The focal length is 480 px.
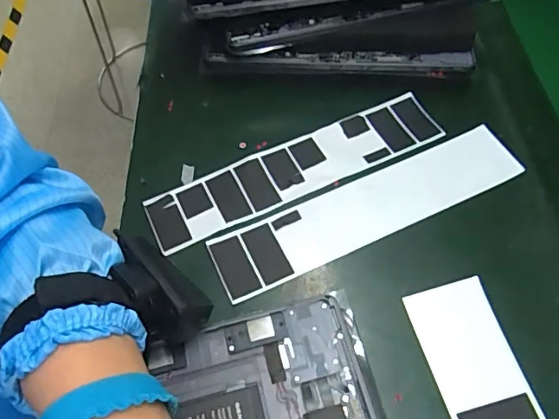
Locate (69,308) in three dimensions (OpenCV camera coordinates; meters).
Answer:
(-0.109, 0.051, 0.249)

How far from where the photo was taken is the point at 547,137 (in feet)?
1.397

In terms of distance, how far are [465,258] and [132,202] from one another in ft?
0.894

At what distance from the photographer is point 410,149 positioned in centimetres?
42.7

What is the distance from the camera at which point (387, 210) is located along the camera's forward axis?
393 millimetres

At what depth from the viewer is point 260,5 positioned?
0.424 meters

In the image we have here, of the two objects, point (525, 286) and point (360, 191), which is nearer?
point (525, 286)

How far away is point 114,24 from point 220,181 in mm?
1526

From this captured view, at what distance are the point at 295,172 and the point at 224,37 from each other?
0.471 ft

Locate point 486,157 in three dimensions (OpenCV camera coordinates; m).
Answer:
(0.179, -0.045, 0.415)

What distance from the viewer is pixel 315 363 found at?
0.305 metres

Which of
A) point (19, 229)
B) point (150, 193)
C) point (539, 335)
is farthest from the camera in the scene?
point (150, 193)

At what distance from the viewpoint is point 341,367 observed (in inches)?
11.93

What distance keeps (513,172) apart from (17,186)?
14.93 inches

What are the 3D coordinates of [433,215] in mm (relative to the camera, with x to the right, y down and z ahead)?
(126, 5, 390)

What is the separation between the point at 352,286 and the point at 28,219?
8.78 inches

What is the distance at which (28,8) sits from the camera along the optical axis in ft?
5.514

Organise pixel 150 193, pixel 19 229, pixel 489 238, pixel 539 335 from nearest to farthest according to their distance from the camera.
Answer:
pixel 19 229
pixel 539 335
pixel 489 238
pixel 150 193

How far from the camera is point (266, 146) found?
0.433m

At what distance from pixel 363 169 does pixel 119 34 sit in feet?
5.099

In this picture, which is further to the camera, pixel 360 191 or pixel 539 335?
pixel 360 191

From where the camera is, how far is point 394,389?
1.050 feet

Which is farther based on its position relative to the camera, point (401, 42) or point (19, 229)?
point (401, 42)
